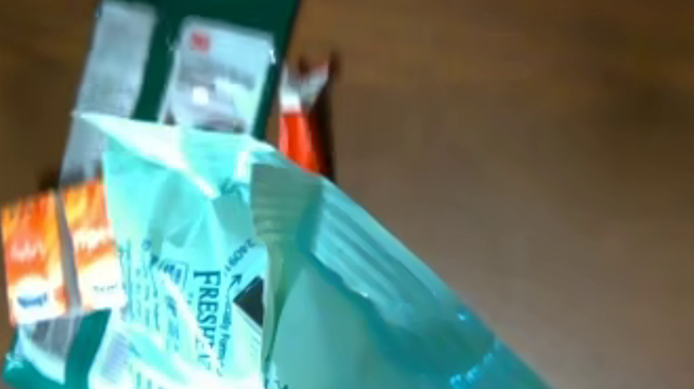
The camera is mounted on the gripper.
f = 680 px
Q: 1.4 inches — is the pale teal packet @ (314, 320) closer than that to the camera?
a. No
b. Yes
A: a
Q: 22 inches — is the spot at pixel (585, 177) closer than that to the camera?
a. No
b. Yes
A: b
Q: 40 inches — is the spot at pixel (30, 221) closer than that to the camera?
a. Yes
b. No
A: a
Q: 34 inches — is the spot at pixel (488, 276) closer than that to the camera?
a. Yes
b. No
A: a
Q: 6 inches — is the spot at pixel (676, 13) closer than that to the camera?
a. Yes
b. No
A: b
